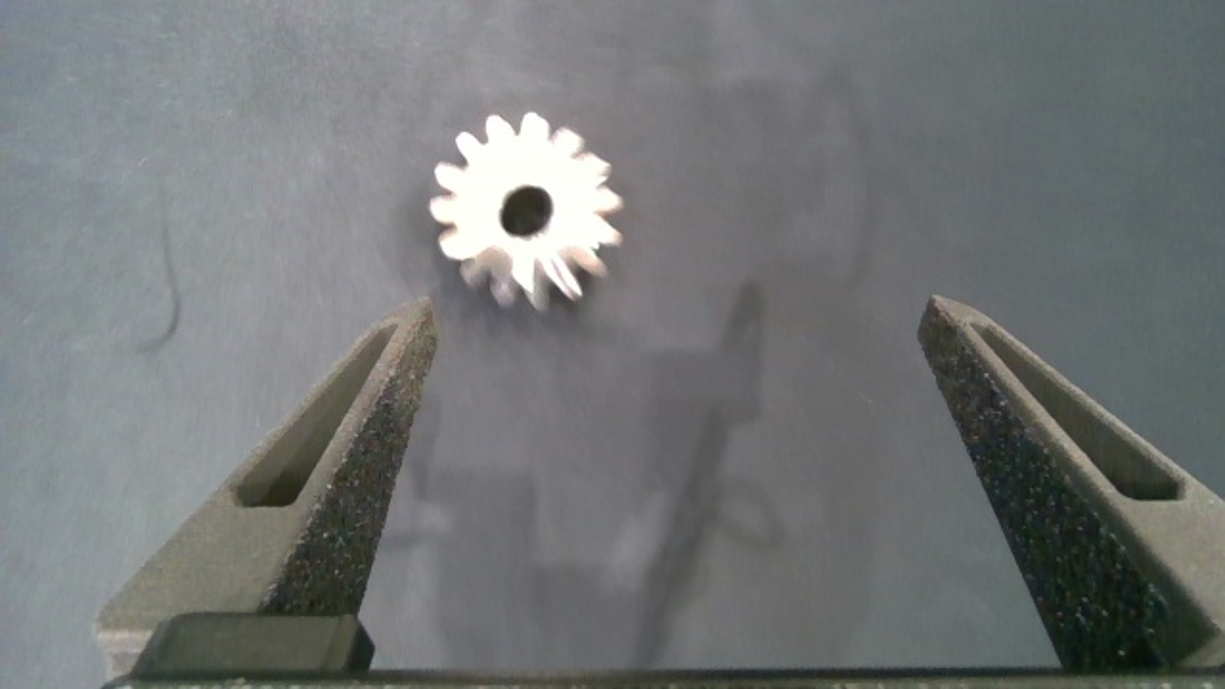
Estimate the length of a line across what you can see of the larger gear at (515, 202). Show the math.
Physical span ≈ 4.8 cm
Opposite edges: (455, 142), (584, 270)
Span in pixels = √((584 − 455)² + (270 − 142)²) = 182 px
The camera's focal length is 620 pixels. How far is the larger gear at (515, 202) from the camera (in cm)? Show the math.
Distance from the camera = focal length × physical span ÷ span in pixels = 620 × 4.8 ÷ 182 = 16.4 cm
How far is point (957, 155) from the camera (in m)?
0.221
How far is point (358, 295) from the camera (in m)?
0.193
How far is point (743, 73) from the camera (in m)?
0.200
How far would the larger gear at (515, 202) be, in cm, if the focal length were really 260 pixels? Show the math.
Distance from the camera = focal length × physical span ÷ span in pixels = 260 × 4.8 ÷ 182 = 6.9 cm
